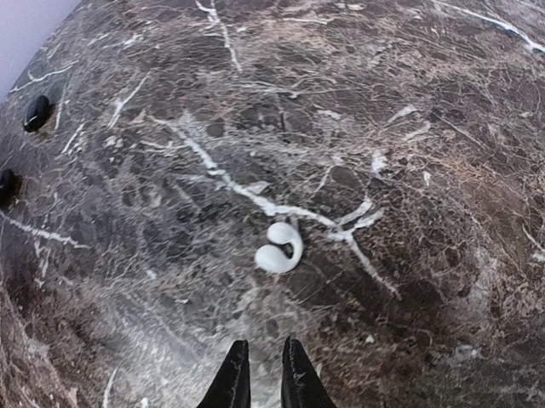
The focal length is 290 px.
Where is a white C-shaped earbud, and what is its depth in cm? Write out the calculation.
Position in the image: (271, 259)
Edges: (269, 272), (292, 227)
Apparent size = √((292 - 269)² + (272 - 227)²) = 51 px
True size ≈ 2.7 cm
Distance = focal length × true size / apparent size = 290 × 2.7 / 51 = 15.4 cm
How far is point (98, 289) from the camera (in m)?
0.188
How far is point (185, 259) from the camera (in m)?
0.177
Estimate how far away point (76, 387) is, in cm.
16.6
